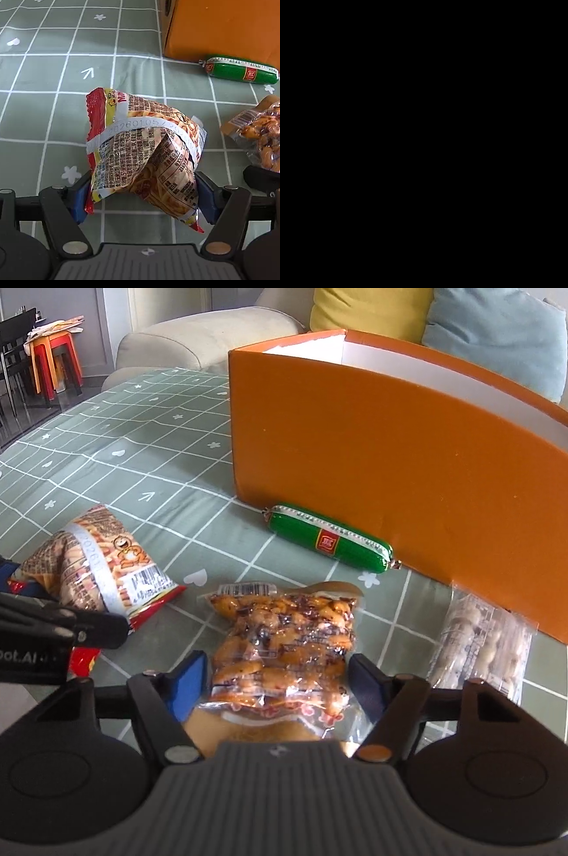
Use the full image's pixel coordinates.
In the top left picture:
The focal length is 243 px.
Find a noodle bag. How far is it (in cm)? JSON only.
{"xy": [143, 159], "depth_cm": 11.9}
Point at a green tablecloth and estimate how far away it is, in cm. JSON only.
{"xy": [16, 72], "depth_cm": 20.9}
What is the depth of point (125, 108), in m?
0.133
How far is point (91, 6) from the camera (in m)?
0.284
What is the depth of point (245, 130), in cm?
17.8
